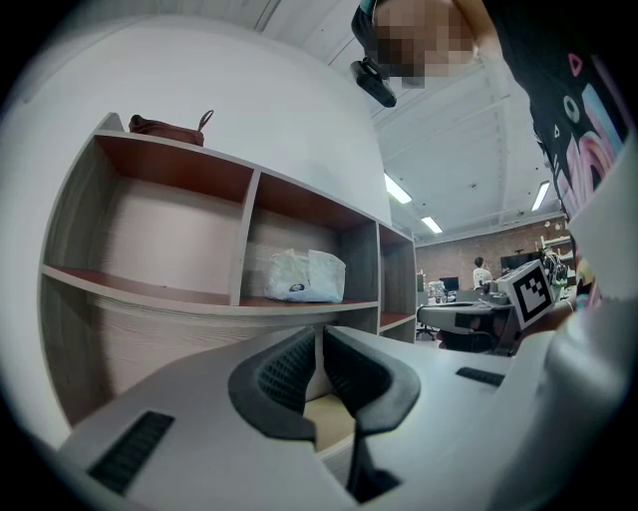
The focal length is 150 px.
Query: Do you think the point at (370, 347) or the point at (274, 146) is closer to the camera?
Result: the point at (370, 347)
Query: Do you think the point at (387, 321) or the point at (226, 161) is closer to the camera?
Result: the point at (226, 161)
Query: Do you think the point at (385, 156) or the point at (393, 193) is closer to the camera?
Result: the point at (385, 156)
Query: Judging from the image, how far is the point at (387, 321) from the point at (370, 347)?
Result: 397 mm
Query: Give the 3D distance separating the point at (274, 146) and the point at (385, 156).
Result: 2319 mm
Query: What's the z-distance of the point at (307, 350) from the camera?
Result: 92 mm
